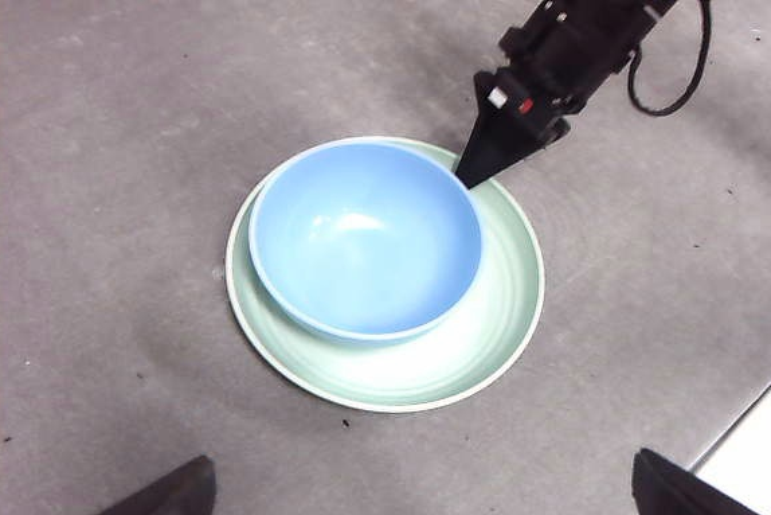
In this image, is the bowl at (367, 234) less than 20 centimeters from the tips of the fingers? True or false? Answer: False
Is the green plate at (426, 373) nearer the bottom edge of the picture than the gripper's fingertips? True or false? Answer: False.
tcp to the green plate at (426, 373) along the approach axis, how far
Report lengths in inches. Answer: I'd say 9.9 inches.
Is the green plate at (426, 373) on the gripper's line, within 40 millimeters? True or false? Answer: False
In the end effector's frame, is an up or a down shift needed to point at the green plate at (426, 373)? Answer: Shift down.
